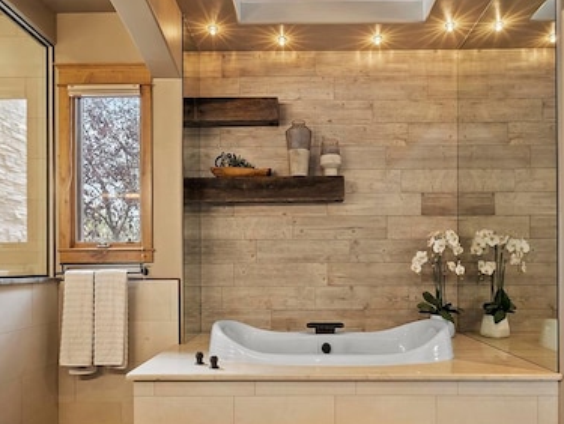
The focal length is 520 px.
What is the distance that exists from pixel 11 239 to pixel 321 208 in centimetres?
205

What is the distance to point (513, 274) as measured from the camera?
9.68ft

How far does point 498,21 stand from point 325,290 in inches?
77.6

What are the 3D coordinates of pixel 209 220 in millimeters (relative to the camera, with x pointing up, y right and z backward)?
(-67, -508, -3732)

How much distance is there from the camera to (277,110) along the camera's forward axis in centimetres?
371

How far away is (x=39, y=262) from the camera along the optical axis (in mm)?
3492

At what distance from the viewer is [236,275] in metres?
3.68

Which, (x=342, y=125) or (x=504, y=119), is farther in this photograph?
(x=342, y=125)

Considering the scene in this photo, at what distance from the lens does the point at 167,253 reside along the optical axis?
3488 millimetres

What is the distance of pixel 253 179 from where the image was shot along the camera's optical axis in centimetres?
355

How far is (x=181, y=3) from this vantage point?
10.7 feet

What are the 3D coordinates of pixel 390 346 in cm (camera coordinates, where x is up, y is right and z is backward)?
(-86, 69, -326)

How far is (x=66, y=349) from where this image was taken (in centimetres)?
323

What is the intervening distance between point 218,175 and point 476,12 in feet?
6.23

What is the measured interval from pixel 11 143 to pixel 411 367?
2868 millimetres

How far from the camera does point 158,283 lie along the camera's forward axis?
135 inches

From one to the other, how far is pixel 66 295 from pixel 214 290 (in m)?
0.95

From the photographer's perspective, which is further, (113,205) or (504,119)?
(113,205)

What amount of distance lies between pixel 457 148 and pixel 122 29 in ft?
7.91

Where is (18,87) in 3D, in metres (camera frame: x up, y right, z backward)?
(0.79, -1.70, -3.55)

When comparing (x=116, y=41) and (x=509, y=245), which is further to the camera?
(x=116, y=41)
